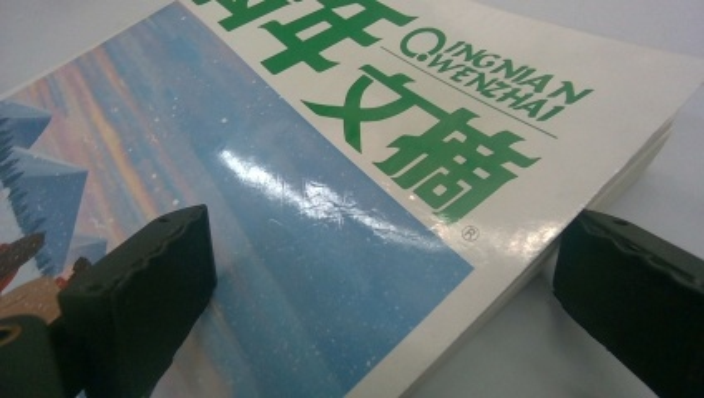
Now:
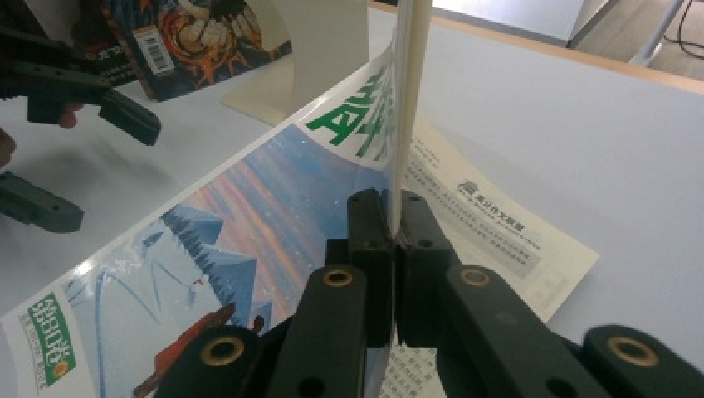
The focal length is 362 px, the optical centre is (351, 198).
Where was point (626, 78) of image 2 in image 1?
out of view
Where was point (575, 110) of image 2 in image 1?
out of view
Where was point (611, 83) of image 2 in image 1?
out of view
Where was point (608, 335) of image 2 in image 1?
on the gripper
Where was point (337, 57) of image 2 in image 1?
out of view
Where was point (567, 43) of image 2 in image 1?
out of view
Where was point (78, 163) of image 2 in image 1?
out of view
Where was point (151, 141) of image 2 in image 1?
out of view
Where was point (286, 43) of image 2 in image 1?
out of view
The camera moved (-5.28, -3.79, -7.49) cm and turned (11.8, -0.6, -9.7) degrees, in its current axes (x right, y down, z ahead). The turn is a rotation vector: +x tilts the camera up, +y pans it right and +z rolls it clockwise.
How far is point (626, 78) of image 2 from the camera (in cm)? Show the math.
Match in image 1: out of view, so can't triangulate
Depth ≈ 33.3 cm
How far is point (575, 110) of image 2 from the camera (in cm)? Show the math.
Match in image 1: out of view, so can't triangulate
Depth ≈ 30.5 cm
